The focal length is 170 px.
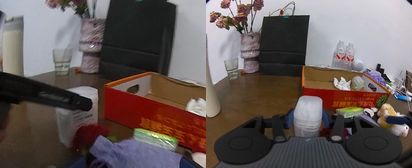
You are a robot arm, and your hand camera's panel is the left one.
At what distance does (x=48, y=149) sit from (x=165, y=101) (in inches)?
13.87

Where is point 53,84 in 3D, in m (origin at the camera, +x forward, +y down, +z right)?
(0.582, -0.005, -0.175)

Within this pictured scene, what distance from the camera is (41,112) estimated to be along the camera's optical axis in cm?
37.3

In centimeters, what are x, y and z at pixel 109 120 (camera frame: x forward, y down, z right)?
(34.2, 7.3, 1.2)

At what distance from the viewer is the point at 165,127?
264 mm

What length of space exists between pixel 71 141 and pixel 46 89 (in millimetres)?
113

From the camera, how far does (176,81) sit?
0.452 meters

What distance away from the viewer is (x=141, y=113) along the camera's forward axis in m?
0.288

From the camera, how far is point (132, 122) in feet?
1.001

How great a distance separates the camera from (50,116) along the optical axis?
35.4 centimetres

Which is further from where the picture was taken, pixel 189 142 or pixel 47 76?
pixel 47 76

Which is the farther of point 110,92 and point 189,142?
point 110,92

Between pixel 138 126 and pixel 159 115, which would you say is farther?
pixel 138 126

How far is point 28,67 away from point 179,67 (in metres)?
1.167

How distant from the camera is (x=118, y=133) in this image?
297 mm

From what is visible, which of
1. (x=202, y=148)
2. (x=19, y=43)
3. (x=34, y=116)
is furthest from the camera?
(x=19, y=43)

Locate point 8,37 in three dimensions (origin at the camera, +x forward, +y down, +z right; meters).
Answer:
(0.388, -0.132, -0.253)

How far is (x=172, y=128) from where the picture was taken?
0.839 feet

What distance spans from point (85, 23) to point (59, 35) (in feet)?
1.248

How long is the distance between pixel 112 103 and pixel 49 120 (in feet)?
0.447

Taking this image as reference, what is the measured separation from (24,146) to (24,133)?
0.136 ft

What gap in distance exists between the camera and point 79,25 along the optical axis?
0.884 metres

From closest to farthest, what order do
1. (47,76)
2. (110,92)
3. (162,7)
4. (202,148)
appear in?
(202,148) < (110,92) < (162,7) < (47,76)
